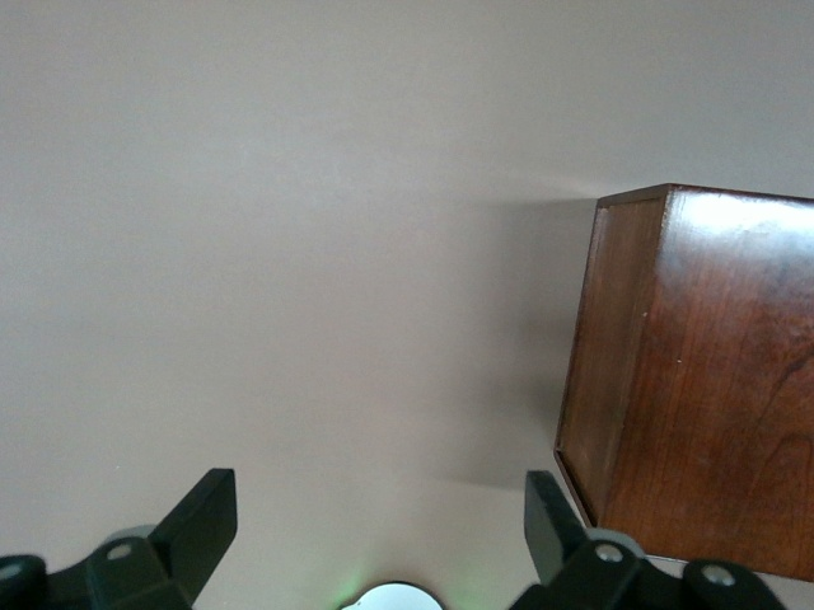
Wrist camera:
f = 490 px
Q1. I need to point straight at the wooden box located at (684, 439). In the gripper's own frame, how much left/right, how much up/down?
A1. Right by 0.259 m, then down by 0.079 m.

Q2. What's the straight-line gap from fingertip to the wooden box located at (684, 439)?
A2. 0.386 m.

